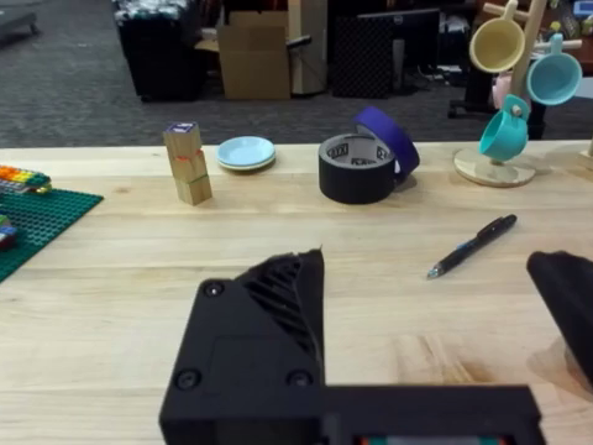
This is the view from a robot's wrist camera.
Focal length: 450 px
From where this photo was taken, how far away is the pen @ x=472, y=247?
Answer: ~44.2 cm.
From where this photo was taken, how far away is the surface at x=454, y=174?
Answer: ~57.2 cm.
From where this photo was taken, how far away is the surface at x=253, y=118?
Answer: ~295.9 cm.
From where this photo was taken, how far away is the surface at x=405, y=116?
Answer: ~284.1 cm.
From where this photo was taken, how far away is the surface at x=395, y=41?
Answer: ~303.0 cm.
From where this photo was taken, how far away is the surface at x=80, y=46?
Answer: ~448.2 cm.
